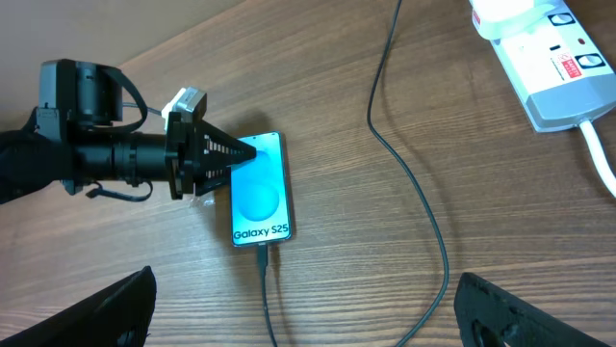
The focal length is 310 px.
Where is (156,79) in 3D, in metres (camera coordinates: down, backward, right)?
(-0.182, -0.604, -0.289)

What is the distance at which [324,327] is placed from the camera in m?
0.303

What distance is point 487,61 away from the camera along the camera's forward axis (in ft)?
1.079

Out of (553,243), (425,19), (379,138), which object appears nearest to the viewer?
(553,243)

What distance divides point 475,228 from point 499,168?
0.202 ft

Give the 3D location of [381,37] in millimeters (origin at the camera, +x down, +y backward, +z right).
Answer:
(-175, -402, 99)

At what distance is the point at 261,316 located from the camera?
0.335 metres

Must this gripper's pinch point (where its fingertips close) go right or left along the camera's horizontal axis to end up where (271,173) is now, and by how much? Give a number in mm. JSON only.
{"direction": "left", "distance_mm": 40}

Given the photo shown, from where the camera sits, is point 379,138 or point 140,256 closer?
point 379,138

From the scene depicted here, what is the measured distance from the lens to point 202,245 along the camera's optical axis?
0.405 metres

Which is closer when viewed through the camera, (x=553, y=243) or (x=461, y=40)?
(x=553, y=243)

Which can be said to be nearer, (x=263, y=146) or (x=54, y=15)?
(x=263, y=146)

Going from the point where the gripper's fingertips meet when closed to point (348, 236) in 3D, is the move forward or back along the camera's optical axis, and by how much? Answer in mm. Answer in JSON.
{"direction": "forward", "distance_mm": 231}

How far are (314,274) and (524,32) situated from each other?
1.031 ft

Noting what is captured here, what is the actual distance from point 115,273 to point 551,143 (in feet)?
1.839

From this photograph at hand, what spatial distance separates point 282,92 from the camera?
0.443 metres

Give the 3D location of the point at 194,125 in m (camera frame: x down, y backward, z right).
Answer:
(-0.052, -0.347, -0.122)

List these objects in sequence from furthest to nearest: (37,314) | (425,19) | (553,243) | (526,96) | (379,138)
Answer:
1. (37,314)
2. (425,19)
3. (379,138)
4. (526,96)
5. (553,243)

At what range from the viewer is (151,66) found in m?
0.632

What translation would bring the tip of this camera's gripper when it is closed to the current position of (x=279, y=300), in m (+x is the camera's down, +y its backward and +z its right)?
(0.101, -0.238, -0.027)

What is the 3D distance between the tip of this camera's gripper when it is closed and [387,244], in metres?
0.229

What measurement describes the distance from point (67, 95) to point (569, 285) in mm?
465

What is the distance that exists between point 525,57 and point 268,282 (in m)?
0.342

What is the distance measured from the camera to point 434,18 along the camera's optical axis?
376 millimetres

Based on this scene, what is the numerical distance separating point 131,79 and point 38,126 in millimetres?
402

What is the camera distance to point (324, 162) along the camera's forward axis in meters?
0.371

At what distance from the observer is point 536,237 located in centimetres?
25.6
